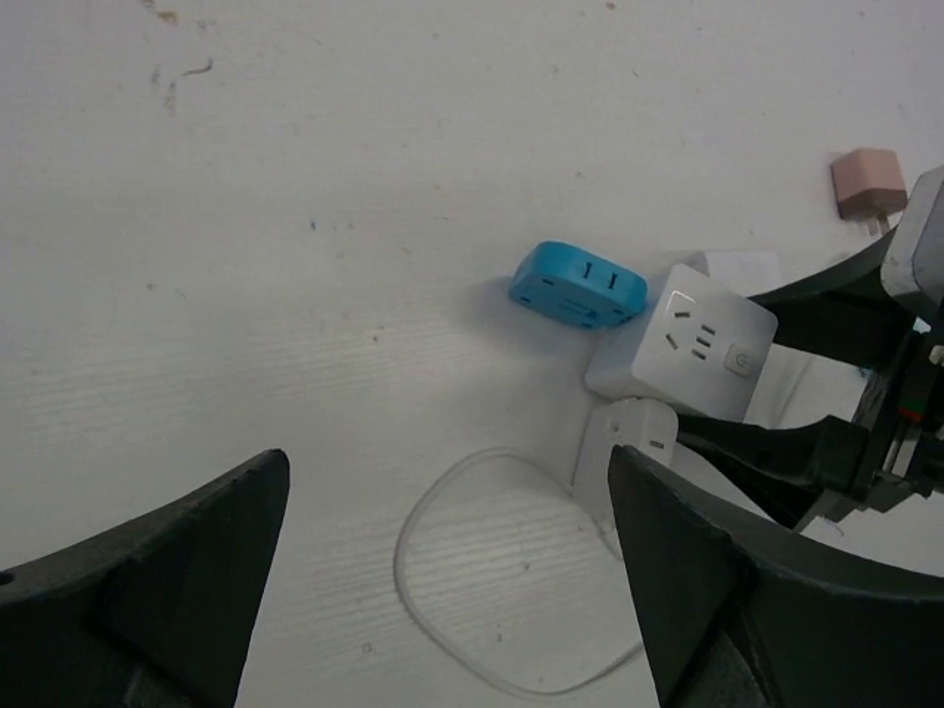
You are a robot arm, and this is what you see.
Relative to the blue adapter seen at [562, 280], the gripper is on the left.
With respect to the fingertips, the white adapter seen at [693, 353] shows up on the right side of the frame.
